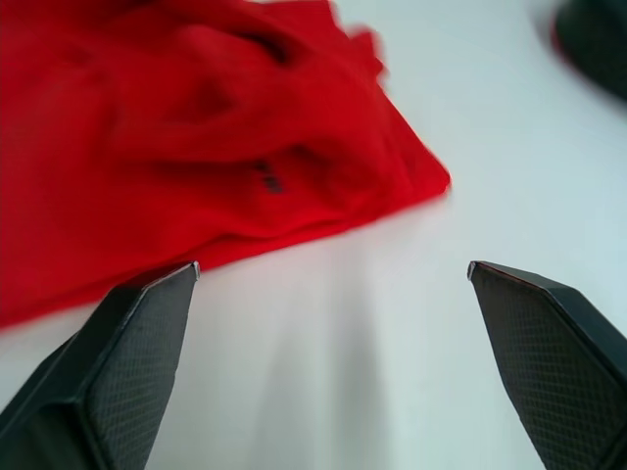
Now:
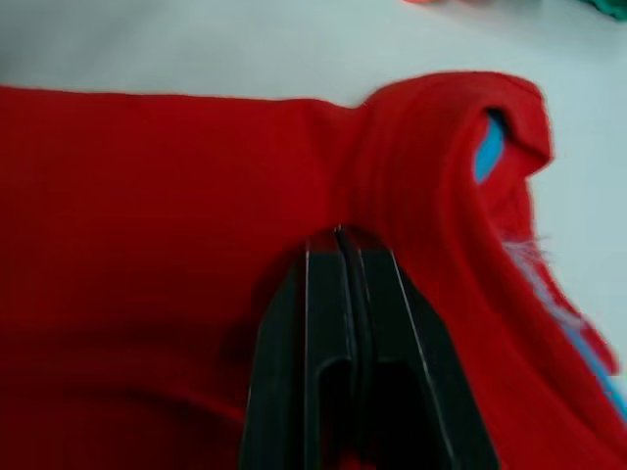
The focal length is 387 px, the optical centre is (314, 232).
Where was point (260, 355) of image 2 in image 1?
on the gripper
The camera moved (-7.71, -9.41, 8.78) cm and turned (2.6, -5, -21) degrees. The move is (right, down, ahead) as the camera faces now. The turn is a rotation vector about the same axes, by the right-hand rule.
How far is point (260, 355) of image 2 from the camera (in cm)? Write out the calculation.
Match in image 1: it moves with the camera, so can't triangulate
Depth ≈ 5.7 cm
